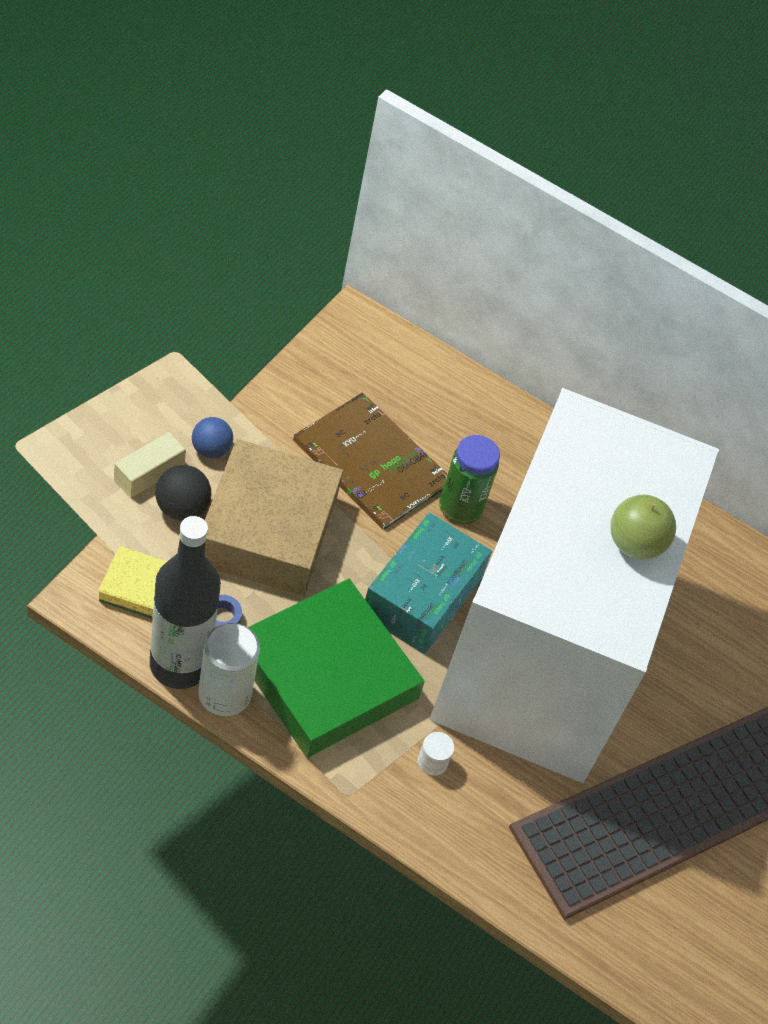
Q: Checking: how far is the ball near (212, 437) from my camera right now? (Unit: metres)
A: 2.24 m
Q: Which of the two, the box near (427, 582) or point (33, 477), is further from the camera?
A: Point (33, 477)
Q: Kindly provide the distance between the ball near (212, 437) and the keyboard near (650, 816). (Unit: metres)
A: 0.76 m
